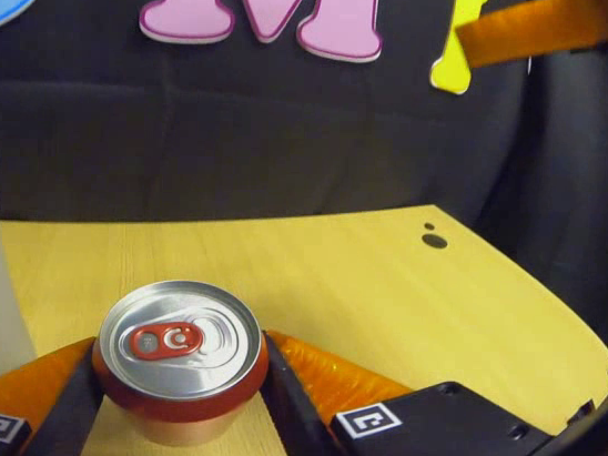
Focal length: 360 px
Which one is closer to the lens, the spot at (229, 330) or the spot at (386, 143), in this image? spot at (229, 330)
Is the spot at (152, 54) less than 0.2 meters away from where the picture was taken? No
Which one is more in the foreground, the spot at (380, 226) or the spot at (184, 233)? spot at (184, 233)
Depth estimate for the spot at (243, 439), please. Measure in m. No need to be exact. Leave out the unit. 0.29
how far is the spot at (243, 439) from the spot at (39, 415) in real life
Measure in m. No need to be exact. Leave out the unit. 0.28
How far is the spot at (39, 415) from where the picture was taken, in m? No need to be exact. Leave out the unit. 0.07
